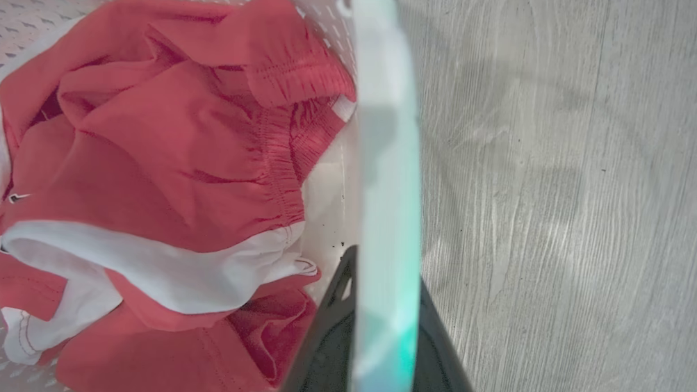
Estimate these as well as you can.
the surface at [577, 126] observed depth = 0.275 m.
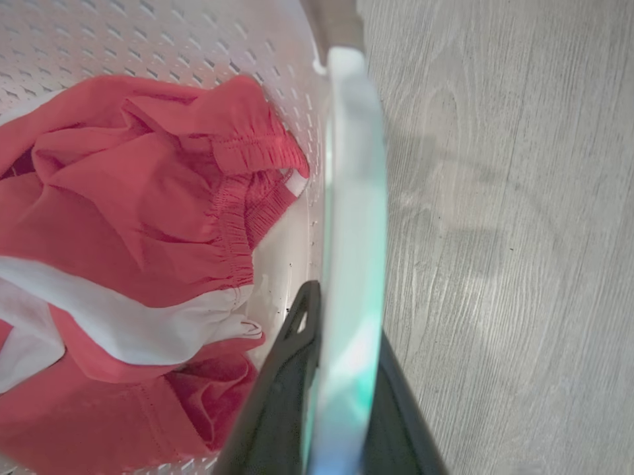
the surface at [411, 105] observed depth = 0.304 m.
